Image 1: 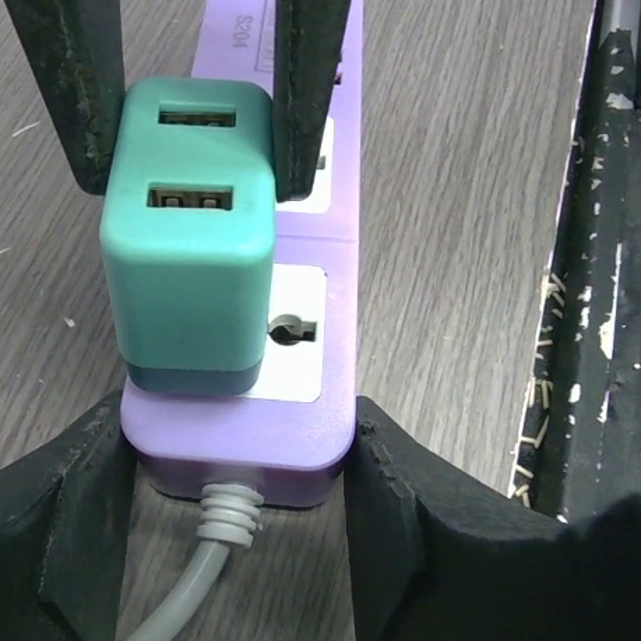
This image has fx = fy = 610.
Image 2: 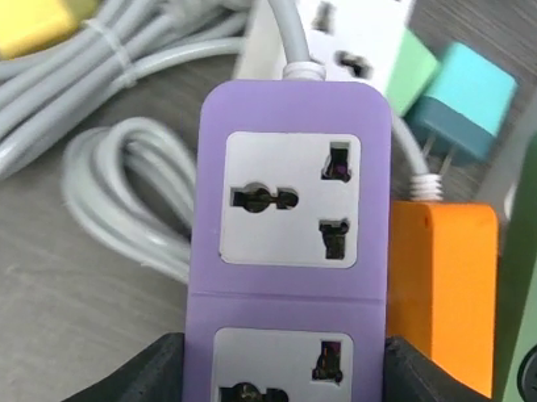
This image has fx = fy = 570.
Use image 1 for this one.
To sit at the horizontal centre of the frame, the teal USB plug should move right.
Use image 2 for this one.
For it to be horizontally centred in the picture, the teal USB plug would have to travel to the left.
